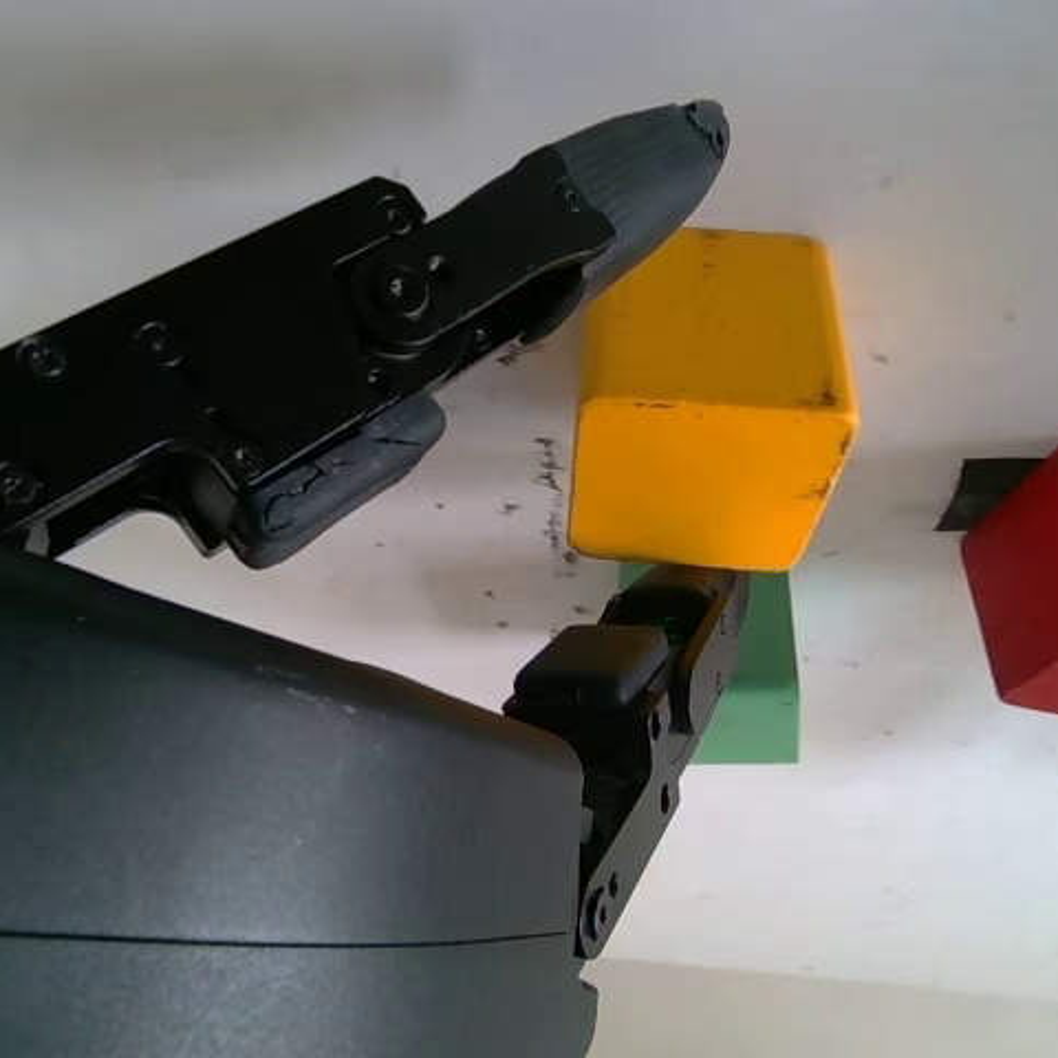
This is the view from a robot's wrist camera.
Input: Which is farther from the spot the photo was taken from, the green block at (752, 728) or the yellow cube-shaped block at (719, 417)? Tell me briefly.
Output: Farther: the green block
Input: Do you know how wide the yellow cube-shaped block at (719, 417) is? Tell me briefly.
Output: Just about 1.7 inches.
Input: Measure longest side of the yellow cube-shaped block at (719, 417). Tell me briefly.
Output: I make the yellow cube-shaped block at (719, 417) about 2.5 inches.
